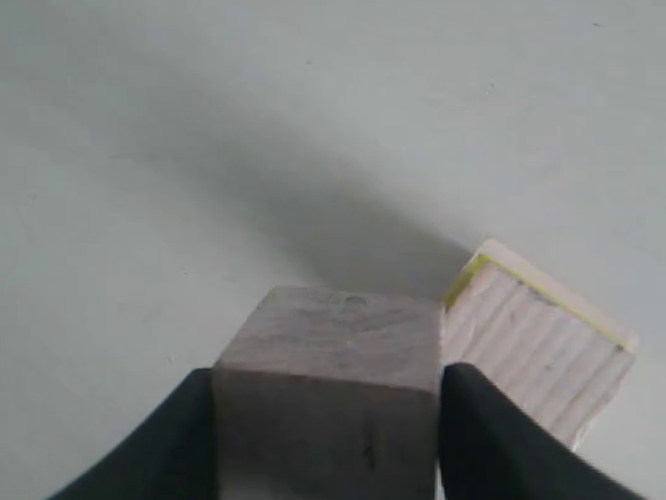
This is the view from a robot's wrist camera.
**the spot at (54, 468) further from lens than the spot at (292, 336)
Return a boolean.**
True

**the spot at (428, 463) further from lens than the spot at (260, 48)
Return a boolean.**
False

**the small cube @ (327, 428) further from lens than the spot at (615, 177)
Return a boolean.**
False

